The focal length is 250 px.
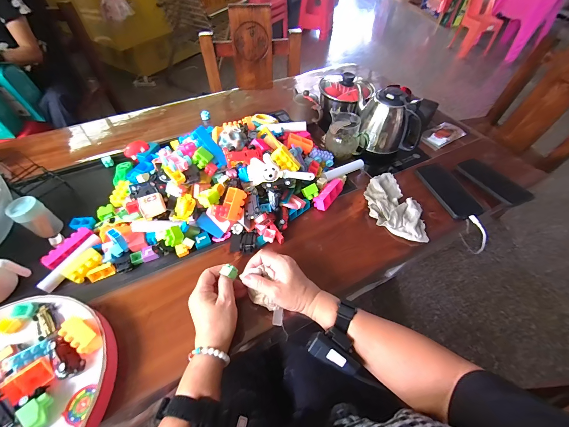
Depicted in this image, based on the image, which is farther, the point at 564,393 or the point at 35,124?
the point at 35,124

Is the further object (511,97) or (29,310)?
(511,97)

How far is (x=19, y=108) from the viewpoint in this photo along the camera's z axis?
107.0 centimetres

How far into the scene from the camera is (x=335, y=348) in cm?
33.5

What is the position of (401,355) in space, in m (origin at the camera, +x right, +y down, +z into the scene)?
(0.151, 0.184, 0.322)

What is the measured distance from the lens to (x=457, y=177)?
24.55 inches

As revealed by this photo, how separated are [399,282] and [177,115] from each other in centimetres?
119.7

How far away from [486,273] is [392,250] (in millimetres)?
1140

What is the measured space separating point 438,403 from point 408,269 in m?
1.02

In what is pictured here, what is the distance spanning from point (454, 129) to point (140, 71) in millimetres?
2534

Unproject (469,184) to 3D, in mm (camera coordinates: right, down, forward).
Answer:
(451, -70, 606)

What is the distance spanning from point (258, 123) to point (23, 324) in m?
0.63

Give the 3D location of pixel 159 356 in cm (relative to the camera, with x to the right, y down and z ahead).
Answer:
(-19.2, 21.9, 38.1)

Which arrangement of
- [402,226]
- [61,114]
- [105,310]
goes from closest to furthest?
[105,310] → [402,226] → [61,114]

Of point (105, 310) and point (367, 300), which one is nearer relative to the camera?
point (105, 310)

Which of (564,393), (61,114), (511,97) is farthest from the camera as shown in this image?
(511,97)

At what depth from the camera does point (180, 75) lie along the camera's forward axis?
7.723 feet

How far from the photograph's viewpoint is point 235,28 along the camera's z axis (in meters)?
1.00

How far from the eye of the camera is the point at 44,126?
1141 mm

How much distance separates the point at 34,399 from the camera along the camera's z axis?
31.1cm

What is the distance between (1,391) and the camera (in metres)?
0.30

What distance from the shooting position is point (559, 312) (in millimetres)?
1135

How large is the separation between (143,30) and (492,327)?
303.5cm
